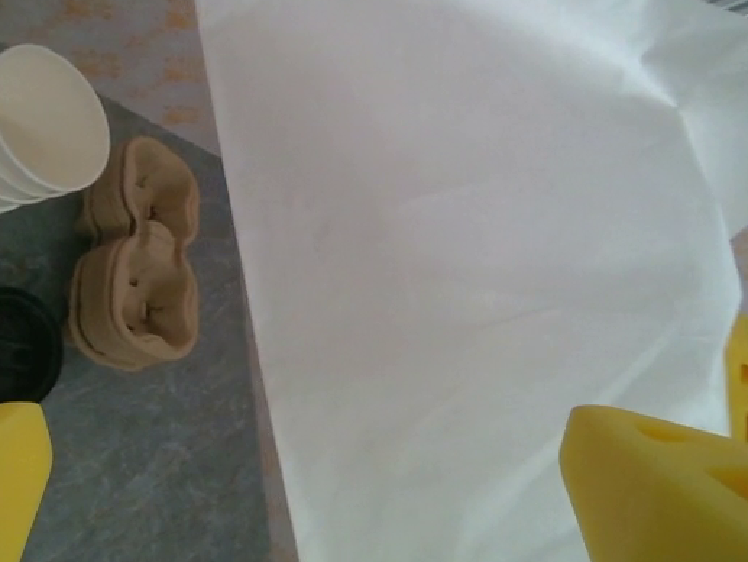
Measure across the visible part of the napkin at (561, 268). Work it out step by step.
Actual size: about 13.5 cm
Edges: (243, 268), (737, 268)
Size in the image = 737 - 243 = 494 px
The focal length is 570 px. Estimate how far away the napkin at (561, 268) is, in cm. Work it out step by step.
Distance = focal length * actual size / size in the image = 570 * 13.5 / 494 = 15.6 cm
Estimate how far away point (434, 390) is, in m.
0.143
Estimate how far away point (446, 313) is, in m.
0.148
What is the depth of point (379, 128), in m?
0.163
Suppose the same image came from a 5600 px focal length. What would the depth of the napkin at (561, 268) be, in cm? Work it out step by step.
Distance = focal length * actual size / size in the image = 5600 * 13.5 / 494 = 153.0 cm
